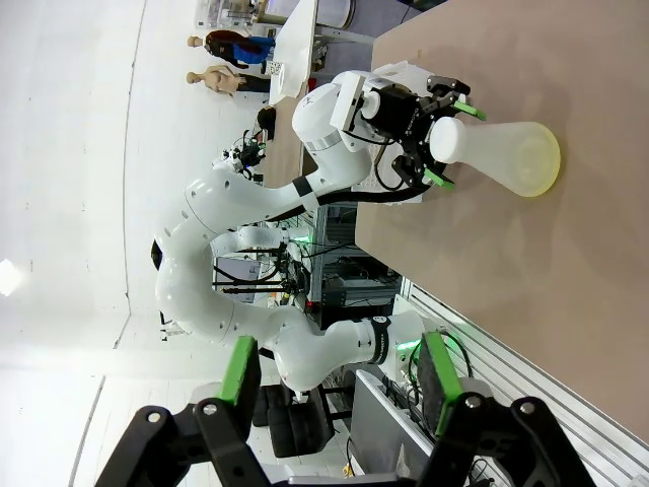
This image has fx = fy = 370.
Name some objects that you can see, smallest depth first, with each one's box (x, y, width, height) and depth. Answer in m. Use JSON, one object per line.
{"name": "white table", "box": [269, 0, 49, 105], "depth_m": 1.788}
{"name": "black office chair", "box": [254, 385, 98, 73], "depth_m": 2.628}
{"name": "mannequin", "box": [188, 30, 87, 39], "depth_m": 3.076}
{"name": "mannequin", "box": [187, 65, 84, 31], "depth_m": 3.350}

